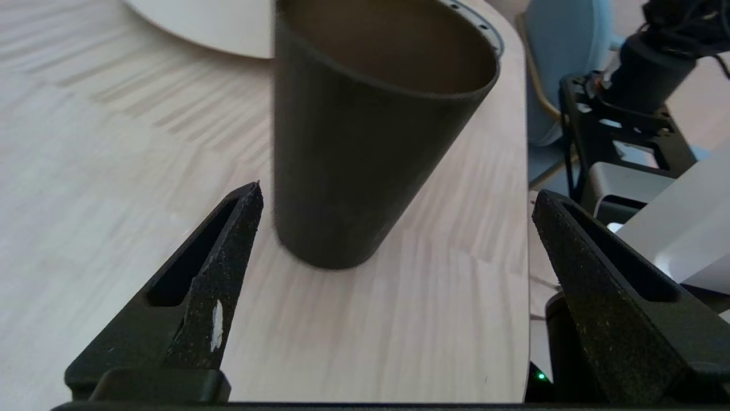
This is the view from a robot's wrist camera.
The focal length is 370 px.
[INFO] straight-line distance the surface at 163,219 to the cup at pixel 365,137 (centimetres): 13.4
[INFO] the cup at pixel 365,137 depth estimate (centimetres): 12.4
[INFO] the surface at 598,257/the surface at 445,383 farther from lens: surface at 445,383
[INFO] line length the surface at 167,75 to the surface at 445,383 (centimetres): 27.3
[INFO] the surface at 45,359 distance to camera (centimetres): 14.7
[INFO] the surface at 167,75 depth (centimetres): 26.9
